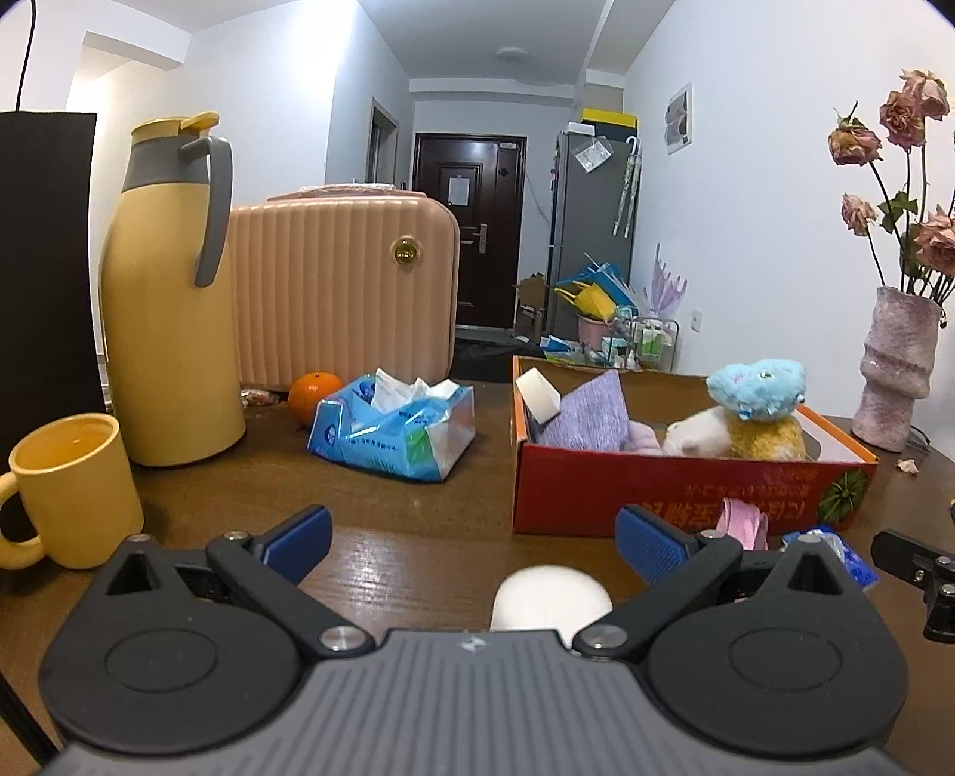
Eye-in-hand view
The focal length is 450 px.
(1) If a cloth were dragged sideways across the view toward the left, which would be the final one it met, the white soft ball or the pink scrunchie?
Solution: the white soft ball
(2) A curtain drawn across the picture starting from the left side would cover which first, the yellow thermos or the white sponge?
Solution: the yellow thermos
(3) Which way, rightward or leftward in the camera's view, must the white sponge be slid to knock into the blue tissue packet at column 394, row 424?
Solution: leftward
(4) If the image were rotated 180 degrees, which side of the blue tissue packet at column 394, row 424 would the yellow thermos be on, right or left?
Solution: right
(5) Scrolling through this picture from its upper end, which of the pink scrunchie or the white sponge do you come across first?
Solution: the white sponge
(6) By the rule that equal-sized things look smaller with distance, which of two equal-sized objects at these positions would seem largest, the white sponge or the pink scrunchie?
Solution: the pink scrunchie
